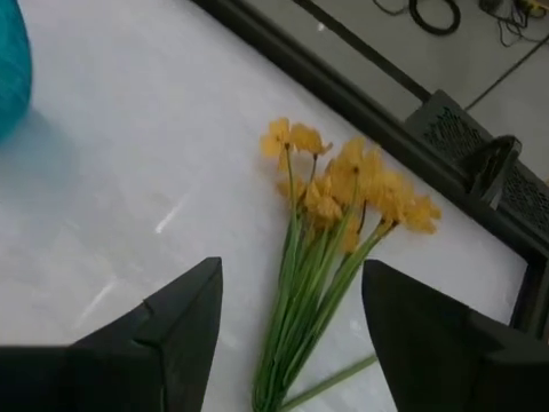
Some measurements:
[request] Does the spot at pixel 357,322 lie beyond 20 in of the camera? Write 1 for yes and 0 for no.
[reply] 0
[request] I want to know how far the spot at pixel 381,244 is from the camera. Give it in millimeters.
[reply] Looks like 284 mm.
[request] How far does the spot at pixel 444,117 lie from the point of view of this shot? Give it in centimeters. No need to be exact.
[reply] The camera is 77 cm from the spot at pixel 444,117.
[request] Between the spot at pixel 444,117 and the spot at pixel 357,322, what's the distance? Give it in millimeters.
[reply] The distance is about 648 mm.
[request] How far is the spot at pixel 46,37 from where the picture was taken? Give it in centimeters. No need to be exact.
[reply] Close to 26 cm.
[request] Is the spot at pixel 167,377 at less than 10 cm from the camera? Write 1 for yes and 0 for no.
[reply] 1
